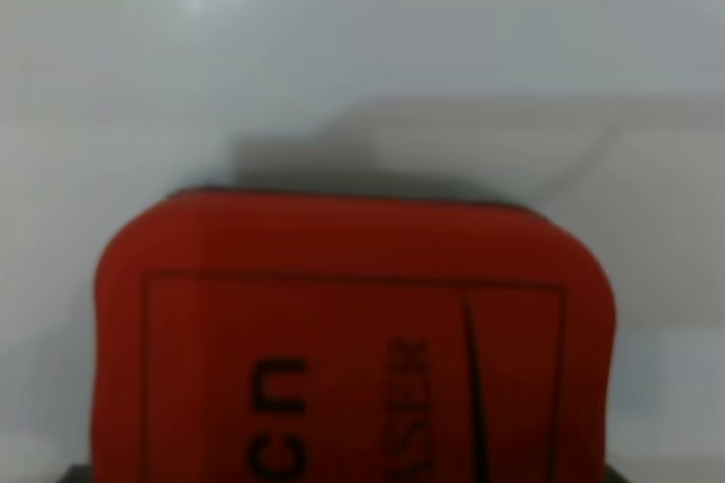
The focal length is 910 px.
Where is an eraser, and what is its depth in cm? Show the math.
Pixel: (352, 348)
Edge pixels: (92, 408), (604, 424)
Apparent span = √((604 - 92)² + (424 - 408)²) = 512 px
Physical span ≈ 5.4 cm
Distance = focal length · physical span / apparent span = 910 · 5.4 / 512 = 9.6 cm
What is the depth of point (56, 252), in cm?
13.4
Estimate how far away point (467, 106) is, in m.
0.133
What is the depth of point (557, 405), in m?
0.097
